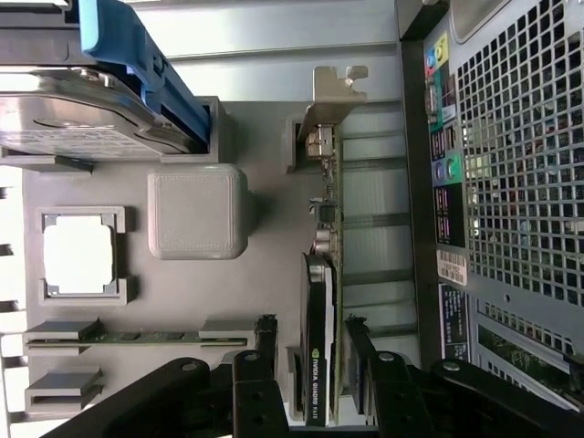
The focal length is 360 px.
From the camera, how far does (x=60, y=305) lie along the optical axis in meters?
0.232

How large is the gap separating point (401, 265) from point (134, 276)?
186 millimetres

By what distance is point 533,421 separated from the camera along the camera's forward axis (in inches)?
2.98

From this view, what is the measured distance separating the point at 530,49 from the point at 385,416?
14.5 cm

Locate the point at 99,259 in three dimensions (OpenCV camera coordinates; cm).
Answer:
(-12.4, 2.3, 23.0)

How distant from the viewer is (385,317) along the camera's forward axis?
0.839 ft

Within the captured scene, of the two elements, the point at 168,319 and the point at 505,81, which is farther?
the point at 168,319

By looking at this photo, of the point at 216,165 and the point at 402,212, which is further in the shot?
the point at 402,212

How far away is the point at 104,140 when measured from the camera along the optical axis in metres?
0.166

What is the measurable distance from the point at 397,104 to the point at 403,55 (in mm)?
32

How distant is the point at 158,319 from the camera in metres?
0.247

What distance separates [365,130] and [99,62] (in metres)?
0.187

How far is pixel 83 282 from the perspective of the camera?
23.1 cm

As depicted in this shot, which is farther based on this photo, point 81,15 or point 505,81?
point 505,81

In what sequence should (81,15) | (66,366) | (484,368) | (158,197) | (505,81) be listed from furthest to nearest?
(66,366) > (484,368) > (505,81) > (158,197) > (81,15)

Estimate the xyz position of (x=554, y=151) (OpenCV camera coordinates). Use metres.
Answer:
(0.096, -0.026, 0.129)

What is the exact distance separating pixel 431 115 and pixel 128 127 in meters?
0.177

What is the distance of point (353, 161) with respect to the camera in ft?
0.826

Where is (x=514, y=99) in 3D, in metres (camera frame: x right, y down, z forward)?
(0.095, -0.053, 0.151)

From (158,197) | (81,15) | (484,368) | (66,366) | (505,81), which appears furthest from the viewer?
(66,366)

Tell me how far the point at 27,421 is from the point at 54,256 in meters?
0.132

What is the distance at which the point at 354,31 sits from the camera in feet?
0.811

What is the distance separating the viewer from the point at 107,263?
0.230 m
